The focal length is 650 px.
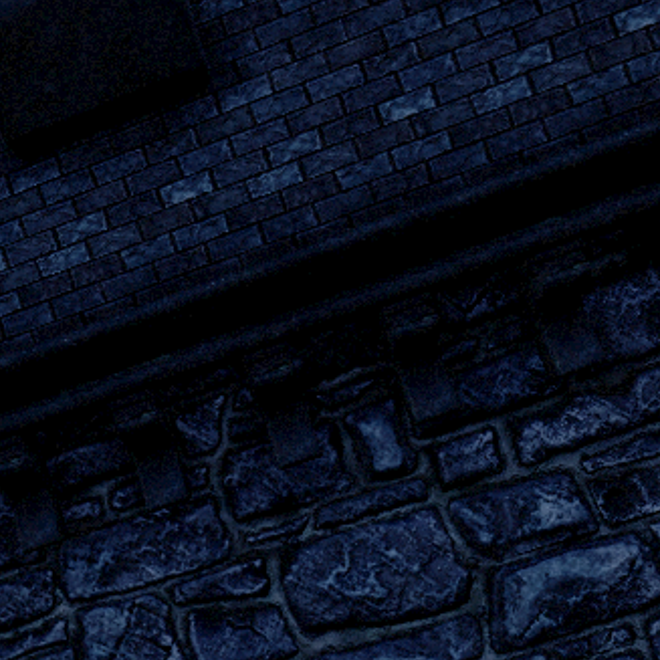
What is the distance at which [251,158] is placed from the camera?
14.6 ft

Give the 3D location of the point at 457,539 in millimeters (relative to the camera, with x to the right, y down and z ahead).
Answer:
(899, 1545, 4765)

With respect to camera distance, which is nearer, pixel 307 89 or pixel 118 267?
pixel 118 267

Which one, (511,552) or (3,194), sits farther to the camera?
(511,552)

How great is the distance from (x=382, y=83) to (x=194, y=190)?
1.37m

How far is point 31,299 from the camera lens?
4190mm

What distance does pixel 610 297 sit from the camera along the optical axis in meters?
5.10

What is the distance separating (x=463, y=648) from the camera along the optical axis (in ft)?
15.3

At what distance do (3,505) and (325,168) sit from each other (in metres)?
3.37

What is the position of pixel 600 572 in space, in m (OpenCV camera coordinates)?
(1.89, 1.76, 4.84)

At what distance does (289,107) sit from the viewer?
453 centimetres

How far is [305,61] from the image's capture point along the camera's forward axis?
4584 millimetres

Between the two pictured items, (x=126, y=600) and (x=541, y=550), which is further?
(x=541, y=550)

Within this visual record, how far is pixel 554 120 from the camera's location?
4.68 meters

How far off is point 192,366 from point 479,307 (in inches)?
82.8

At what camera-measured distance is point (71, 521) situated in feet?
14.7

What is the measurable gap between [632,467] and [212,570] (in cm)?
308

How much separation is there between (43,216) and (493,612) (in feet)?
13.9

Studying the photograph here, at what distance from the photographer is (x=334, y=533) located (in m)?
4.68

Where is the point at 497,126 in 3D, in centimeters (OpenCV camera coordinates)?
(99, -123, 465)

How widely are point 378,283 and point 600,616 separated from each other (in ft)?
9.40
